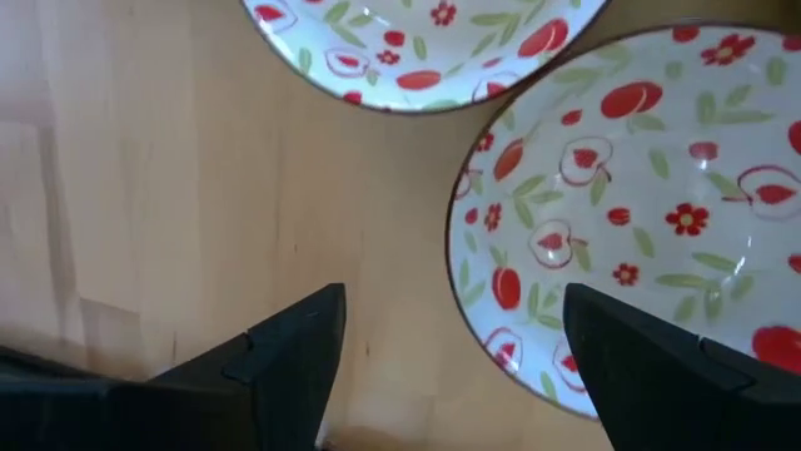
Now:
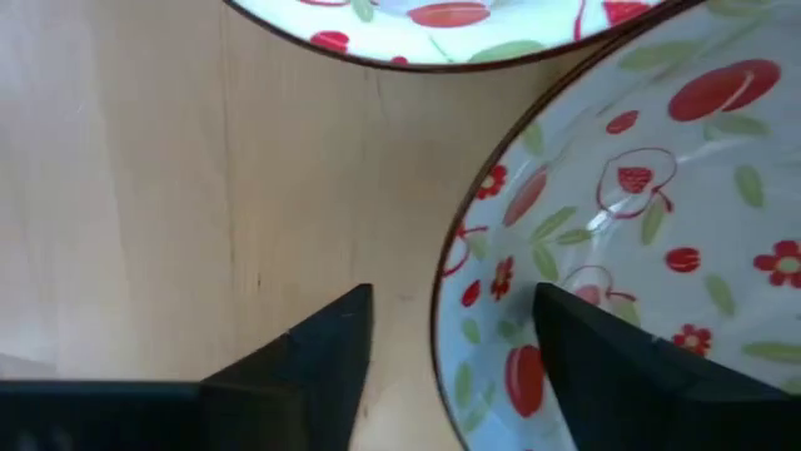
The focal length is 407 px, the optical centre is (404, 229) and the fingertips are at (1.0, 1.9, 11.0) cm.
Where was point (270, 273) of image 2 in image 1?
[303, 244]
